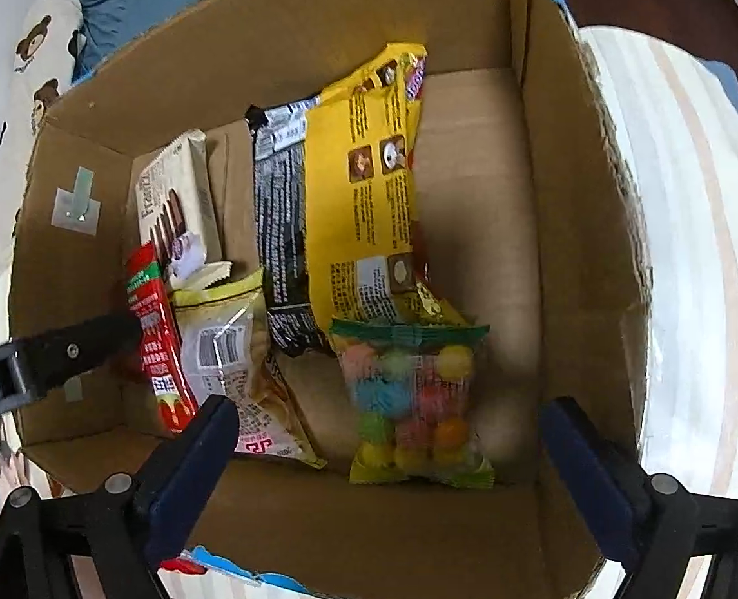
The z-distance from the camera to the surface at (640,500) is 0.060 m.
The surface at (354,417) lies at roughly 0.233 m from the camera.
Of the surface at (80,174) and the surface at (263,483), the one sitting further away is the surface at (80,174).
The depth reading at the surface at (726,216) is 0.167 m.
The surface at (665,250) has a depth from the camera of 0.181 m.
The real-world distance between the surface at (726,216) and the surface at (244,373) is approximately 0.304 m.
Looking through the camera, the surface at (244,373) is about 0.208 m away.
